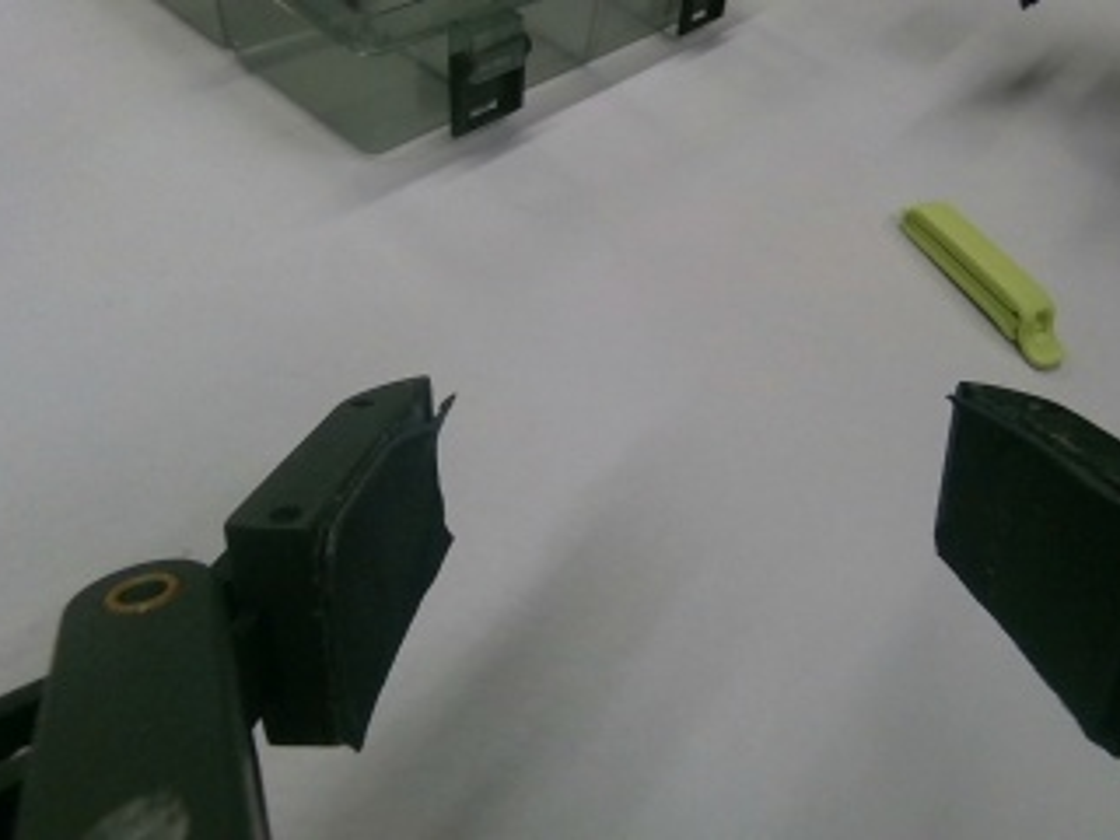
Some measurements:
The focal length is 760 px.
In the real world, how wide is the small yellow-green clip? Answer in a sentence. The true width of the small yellow-green clip is 0.6 inches.
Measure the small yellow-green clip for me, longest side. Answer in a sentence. At full length, the small yellow-green clip measures close to 2.4 inches.
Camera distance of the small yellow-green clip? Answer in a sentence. In this image, the depth of the small yellow-green clip is roughly 8.7 inches.
